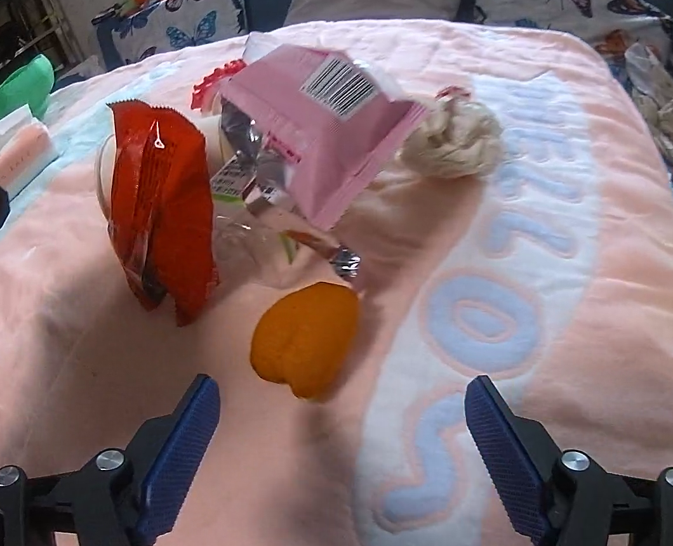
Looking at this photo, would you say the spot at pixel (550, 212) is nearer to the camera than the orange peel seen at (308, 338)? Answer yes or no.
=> No
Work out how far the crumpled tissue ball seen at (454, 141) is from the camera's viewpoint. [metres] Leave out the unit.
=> 0.206
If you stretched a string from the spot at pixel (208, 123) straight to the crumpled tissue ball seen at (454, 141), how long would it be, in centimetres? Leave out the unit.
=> 14.5
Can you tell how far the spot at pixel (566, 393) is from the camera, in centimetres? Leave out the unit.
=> 13.8
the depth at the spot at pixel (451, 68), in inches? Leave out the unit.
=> 12.7
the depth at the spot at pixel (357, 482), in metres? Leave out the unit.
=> 0.135
